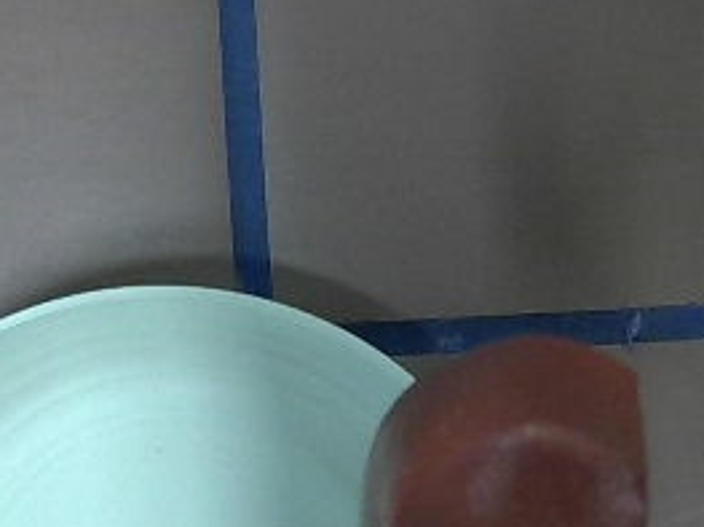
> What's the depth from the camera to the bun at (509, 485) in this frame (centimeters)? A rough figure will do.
15 cm.
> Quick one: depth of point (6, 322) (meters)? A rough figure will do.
0.33 m.
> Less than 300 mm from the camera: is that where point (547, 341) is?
Yes.
